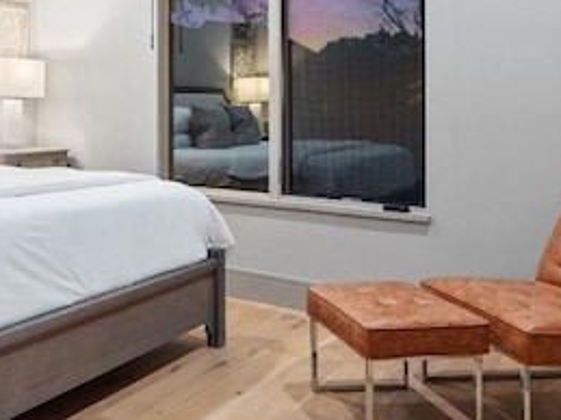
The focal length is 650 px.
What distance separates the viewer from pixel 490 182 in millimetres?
3481

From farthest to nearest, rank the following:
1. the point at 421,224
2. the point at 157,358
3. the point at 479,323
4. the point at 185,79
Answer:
the point at 185,79 → the point at 421,224 → the point at 157,358 → the point at 479,323

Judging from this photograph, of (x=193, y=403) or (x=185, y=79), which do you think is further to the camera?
(x=185, y=79)

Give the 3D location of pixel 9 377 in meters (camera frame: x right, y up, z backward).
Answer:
(-0.88, -0.55, -2.07)

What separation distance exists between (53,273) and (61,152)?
246 centimetres

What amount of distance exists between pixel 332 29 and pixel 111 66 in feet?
5.17

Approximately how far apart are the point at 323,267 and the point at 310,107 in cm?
93

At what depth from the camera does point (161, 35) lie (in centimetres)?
427

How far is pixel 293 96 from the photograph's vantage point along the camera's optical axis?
4.05 m

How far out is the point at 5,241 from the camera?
202 cm

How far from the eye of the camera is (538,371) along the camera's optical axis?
10.9 feet

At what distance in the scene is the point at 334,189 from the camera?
13.1ft

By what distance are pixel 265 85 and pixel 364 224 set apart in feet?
3.39

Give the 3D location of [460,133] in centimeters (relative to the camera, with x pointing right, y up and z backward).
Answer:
(85, 40, -350)

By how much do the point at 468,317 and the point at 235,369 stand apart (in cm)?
103

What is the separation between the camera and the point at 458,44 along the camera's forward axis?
3447mm

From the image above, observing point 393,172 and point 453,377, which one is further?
point 393,172

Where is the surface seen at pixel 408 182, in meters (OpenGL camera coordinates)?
(0.65, 0.17, -3.77)

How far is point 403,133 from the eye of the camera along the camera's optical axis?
12.3 feet

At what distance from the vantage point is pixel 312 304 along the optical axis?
2.81m

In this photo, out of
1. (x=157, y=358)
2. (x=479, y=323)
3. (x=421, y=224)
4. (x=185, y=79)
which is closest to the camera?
(x=479, y=323)

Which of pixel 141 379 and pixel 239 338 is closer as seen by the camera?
pixel 141 379

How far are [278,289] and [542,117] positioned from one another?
165cm
